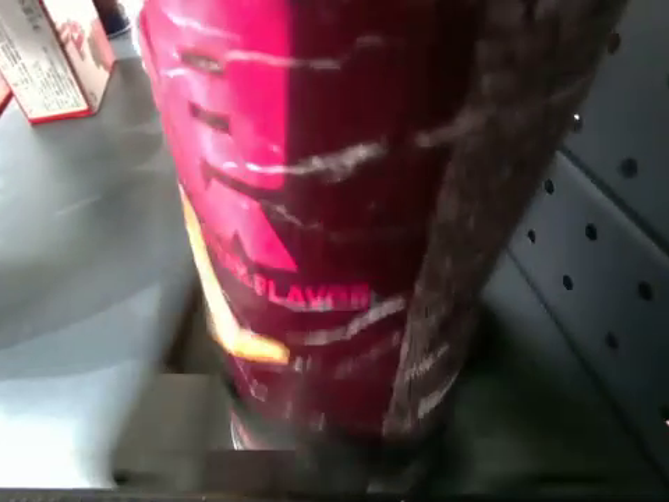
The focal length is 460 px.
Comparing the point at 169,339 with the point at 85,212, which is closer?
the point at 169,339

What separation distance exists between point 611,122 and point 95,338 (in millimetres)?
210

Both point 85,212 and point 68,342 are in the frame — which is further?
point 85,212

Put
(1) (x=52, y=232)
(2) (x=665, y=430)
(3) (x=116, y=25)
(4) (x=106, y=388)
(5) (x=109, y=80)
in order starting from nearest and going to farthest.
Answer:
1. (2) (x=665, y=430)
2. (4) (x=106, y=388)
3. (1) (x=52, y=232)
4. (5) (x=109, y=80)
5. (3) (x=116, y=25)

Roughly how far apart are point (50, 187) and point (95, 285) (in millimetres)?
99

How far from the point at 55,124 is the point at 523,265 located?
1.055 ft

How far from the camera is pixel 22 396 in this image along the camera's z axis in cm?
16.9

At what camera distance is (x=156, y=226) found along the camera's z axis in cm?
23.7

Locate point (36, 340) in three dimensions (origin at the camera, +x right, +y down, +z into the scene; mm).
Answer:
(-130, 39, 187)

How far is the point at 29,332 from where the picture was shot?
190mm

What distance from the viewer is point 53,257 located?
0.222m

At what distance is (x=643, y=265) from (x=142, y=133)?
0.288 metres

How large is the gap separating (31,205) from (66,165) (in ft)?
0.136

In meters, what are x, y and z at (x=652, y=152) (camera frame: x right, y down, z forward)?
(0.091, -0.028, 0.138)

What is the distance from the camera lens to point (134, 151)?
0.291m

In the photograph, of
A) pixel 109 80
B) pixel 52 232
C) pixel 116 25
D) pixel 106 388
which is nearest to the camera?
pixel 106 388

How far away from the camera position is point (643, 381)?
15.4cm

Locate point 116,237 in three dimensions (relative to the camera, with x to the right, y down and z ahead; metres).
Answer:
(-0.116, -0.007, 0.232)

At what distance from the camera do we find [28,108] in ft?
0.991

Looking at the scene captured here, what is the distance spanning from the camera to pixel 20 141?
29.9 cm

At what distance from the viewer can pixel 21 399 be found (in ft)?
0.554

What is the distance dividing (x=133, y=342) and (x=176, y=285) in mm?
33
